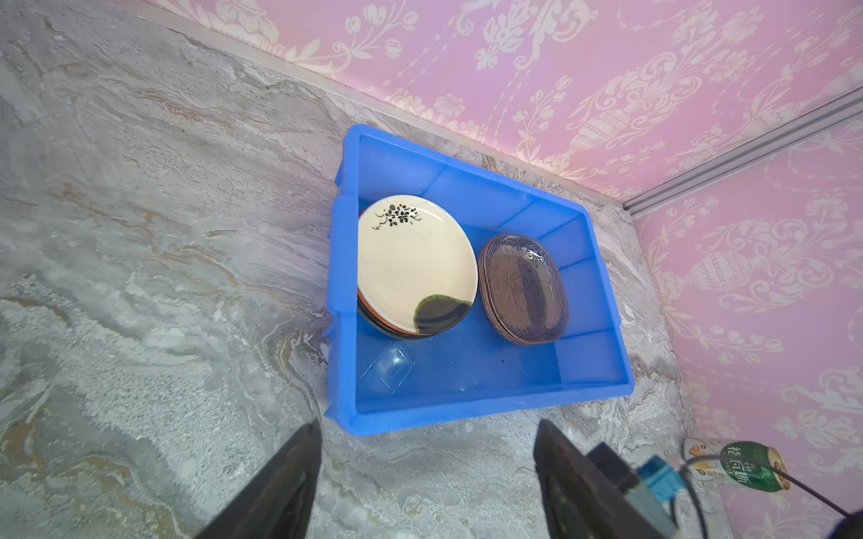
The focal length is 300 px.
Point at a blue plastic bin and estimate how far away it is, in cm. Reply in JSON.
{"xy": [460, 375], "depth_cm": 35.7}
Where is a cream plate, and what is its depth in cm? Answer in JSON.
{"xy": [415, 259], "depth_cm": 34.6}
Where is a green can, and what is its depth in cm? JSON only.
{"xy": [729, 472], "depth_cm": 48.3}
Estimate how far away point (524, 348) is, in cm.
42.5
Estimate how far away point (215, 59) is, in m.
0.333
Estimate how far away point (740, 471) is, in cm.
47.3
